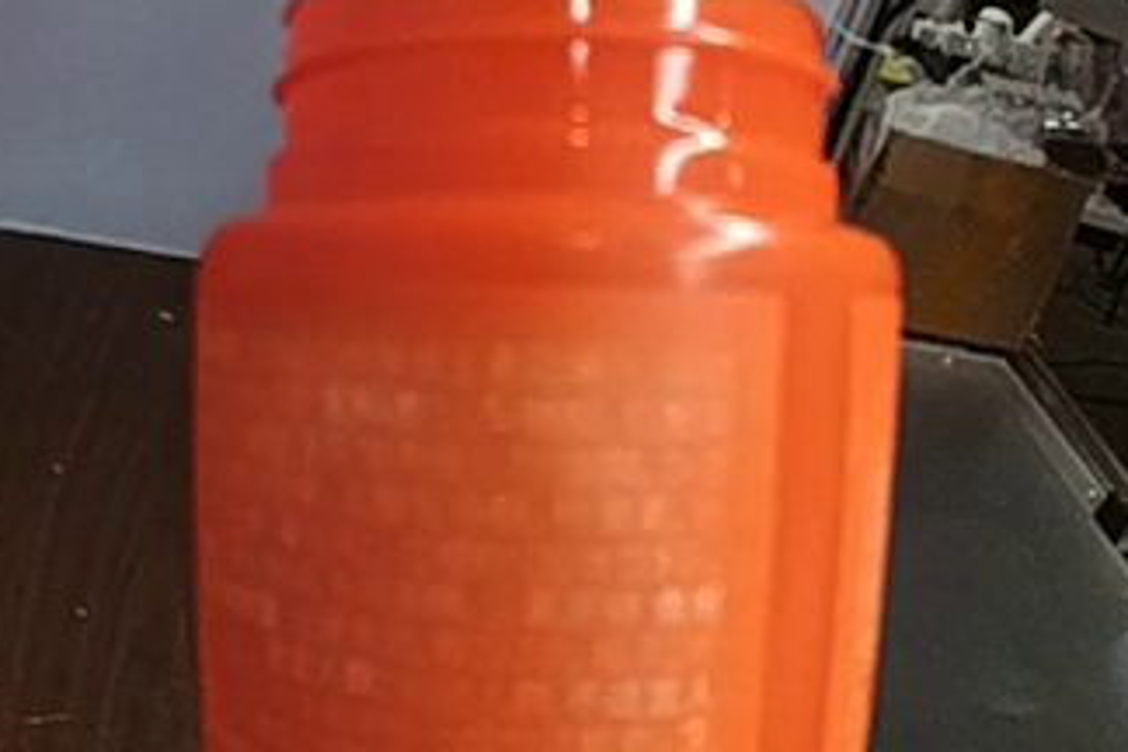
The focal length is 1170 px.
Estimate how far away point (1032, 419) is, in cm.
83.2
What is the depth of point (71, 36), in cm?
66.4
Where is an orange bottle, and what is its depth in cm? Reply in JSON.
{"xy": [551, 332], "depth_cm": 6.3}
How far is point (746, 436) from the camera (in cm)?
6.5
